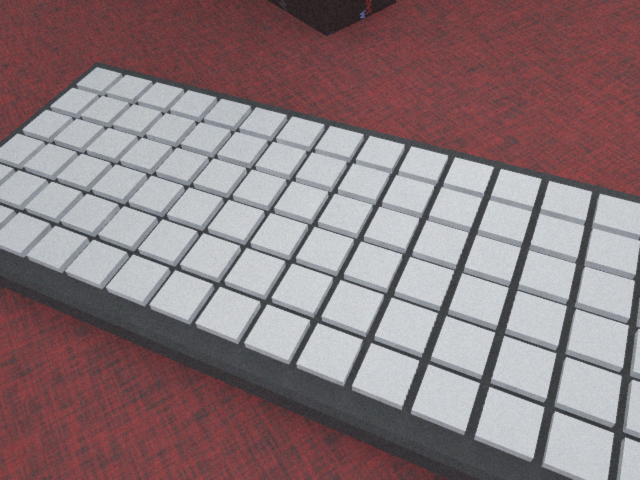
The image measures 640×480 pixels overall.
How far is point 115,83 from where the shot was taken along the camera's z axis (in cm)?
28.6

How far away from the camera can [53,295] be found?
0.672 feet

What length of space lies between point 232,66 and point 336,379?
208mm

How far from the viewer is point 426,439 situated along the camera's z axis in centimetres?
16.3

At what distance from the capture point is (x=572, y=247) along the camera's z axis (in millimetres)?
201

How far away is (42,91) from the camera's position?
31.1cm

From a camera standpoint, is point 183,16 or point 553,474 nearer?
point 553,474

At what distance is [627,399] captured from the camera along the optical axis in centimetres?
16.7

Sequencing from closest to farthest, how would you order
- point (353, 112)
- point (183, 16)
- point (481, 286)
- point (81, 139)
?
1. point (481, 286)
2. point (81, 139)
3. point (353, 112)
4. point (183, 16)

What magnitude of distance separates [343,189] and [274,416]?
0.301 ft

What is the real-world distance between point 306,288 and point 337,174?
5.8 centimetres

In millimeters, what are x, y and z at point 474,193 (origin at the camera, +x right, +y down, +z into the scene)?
(61, -18, 223)

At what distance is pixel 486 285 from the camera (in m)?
0.193

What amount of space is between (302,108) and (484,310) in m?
0.151

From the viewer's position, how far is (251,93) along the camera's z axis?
300mm

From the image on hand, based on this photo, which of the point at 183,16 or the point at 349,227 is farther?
the point at 183,16

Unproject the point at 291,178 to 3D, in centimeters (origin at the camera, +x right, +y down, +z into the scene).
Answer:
(-1.2, -2.6, 23.6)
